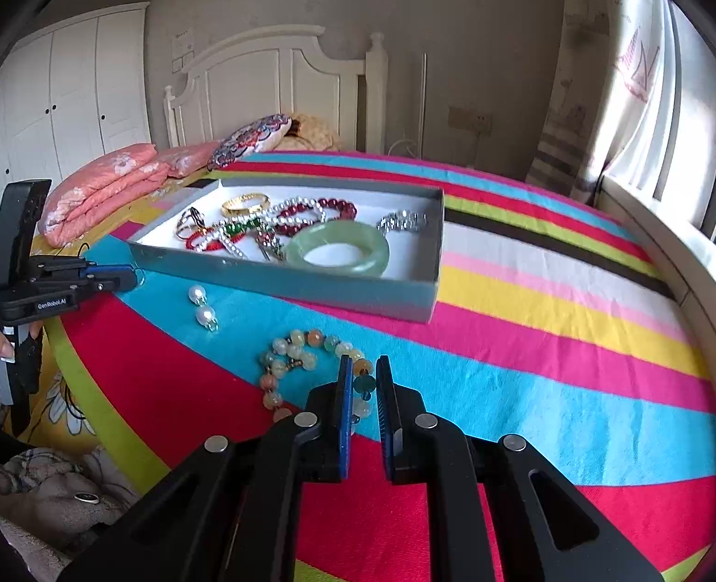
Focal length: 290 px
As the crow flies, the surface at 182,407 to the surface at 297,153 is 22.1 inches.
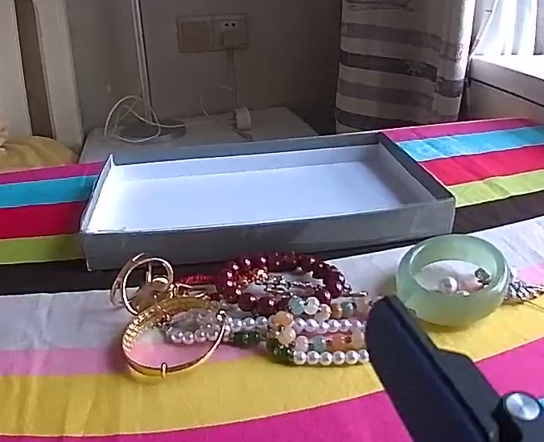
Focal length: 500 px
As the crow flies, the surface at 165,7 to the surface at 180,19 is 1.9 inches.
